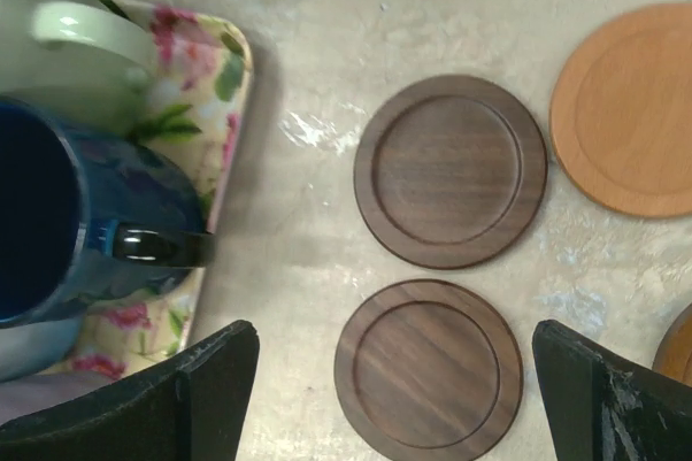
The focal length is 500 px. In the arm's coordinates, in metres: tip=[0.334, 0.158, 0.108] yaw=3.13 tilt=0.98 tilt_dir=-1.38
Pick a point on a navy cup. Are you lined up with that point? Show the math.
Navy cup: at (54, 223)
Where the gripper would land if lowered straight down: (449, 321)
Offset right in the picture ≈ -0.179 m
Offset up in the picture ≈ 0.046 m
Picture right, in the arm's axes = (cos(yaw), sin(yaw)) = (cos(3.13), sin(3.13)) = (-1.000, 0.012)
Picture up, in the arm's axes = (-sin(yaw), cos(yaw)) = (-0.012, -1.000)
Move = offset right × picture right + offset up × picture up = -0.179 × (-1.000, 0.012) + 0.046 × (-0.012, -1.000) = (0.178, -0.048) m
Goal = tip + move = (0.334, 0.158) + (0.178, -0.048) = (0.512, 0.110) m
Distance to move = √(0.178² + (-0.048)²) = 0.184 m
Lined up (within 0.02 m)? 0.184 ≥ 0.02, so no
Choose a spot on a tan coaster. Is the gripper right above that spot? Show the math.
Tan coaster: at (666, 104)
Where the gripper would land if lowered straight down: (449, 321)
Offset right in the picture ≈ 0.094 m
Offset up in the picture ≈ 0.092 m
Picture right, in the arm's axes = (cos(yaw), sin(yaw)) = (cos(3.13), sin(3.13)) = (-1.000, 0.012)
Picture up, in the arm's axes = (-sin(yaw), cos(yaw)) = (-0.012, -1.000)
Move = offset right × picture right + offset up × picture up = 0.094 × (-1.000, 0.012) + 0.092 × (-0.012, -1.000) = (-0.095, -0.091) m
Goal = tip + move = (0.334, 0.158) + (-0.095, -0.091) = (0.239, 0.067) m
Distance to move = √((-0.095)² + (-0.091)²) = 0.132 m
Lined up (within 0.02 m)? 0.132 ≥ 0.02, so no
